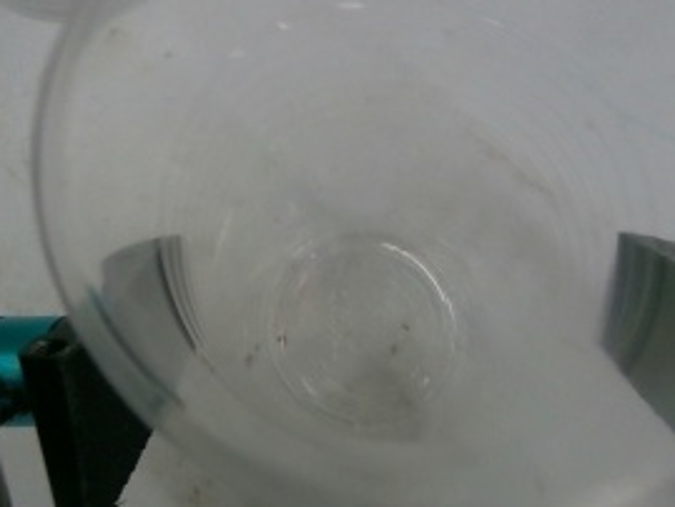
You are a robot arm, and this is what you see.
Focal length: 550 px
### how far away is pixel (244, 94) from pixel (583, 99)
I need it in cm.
10.0

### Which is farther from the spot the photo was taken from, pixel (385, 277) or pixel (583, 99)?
pixel (583, 99)

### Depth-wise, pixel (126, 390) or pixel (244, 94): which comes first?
pixel (126, 390)

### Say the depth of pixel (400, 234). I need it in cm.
14.3

